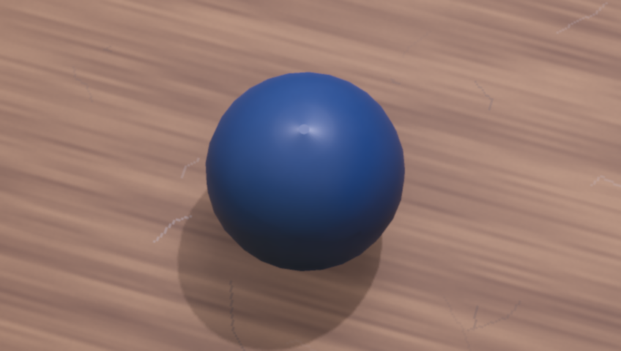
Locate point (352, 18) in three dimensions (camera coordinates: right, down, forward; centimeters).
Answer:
(1.3, -4.9, 64.4)

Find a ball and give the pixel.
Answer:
[305, 171]

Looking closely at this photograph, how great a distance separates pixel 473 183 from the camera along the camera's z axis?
2.039 feet

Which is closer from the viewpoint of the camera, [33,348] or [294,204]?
[294,204]

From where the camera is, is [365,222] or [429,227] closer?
[365,222]

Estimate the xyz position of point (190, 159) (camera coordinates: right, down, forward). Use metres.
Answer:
(-0.036, -0.005, 0.626)

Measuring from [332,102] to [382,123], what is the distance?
0.055 feet

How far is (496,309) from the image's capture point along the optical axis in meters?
0.60

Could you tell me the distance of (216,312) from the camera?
1.988ft

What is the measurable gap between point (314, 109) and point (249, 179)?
2.6 centimetres

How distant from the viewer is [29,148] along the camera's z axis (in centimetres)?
62.8

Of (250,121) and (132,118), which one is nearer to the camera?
(250,121)

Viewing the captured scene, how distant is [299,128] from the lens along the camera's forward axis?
1.859ft

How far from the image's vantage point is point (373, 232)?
580 millimetres

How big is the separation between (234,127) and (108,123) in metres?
0.07

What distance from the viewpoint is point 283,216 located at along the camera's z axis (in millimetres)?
568

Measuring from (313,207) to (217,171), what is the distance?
1.21 inches

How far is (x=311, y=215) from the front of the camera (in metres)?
0.57
